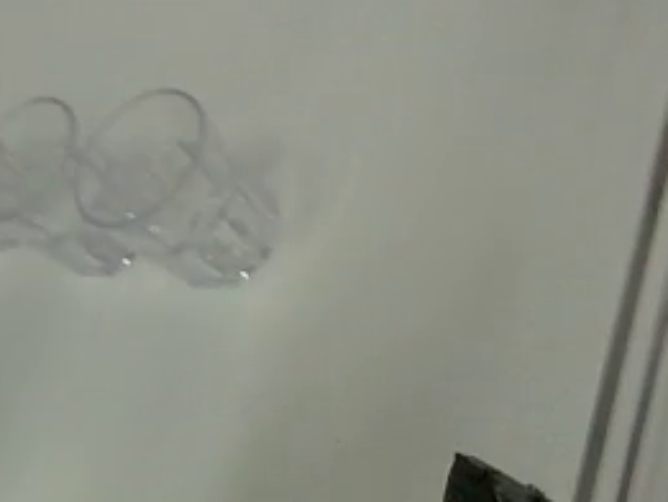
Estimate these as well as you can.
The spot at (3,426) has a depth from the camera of 588 mm.
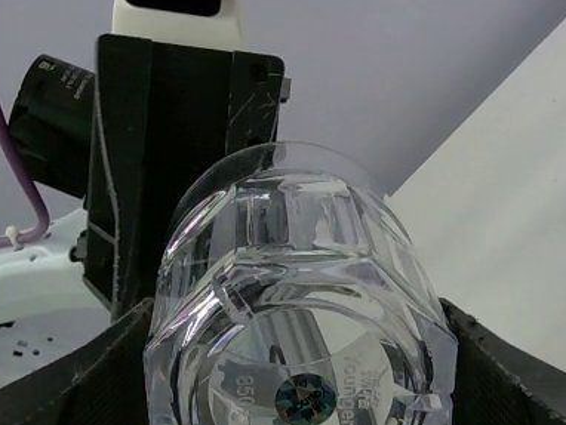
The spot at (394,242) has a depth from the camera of 145 mm.
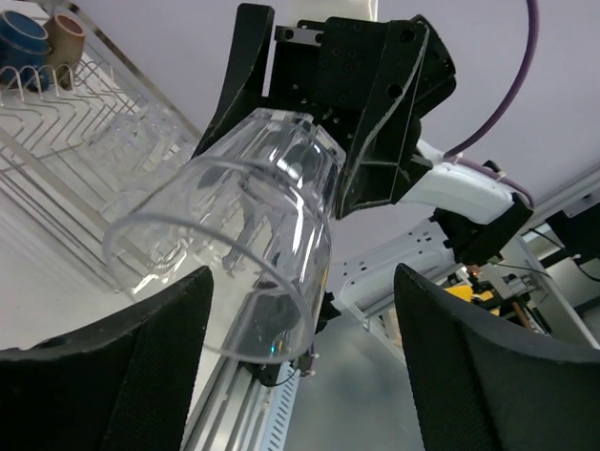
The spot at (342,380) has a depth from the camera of 736 mm.
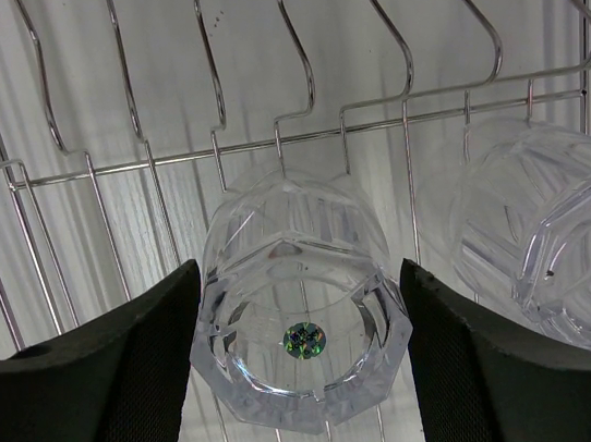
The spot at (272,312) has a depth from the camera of 131 mm.
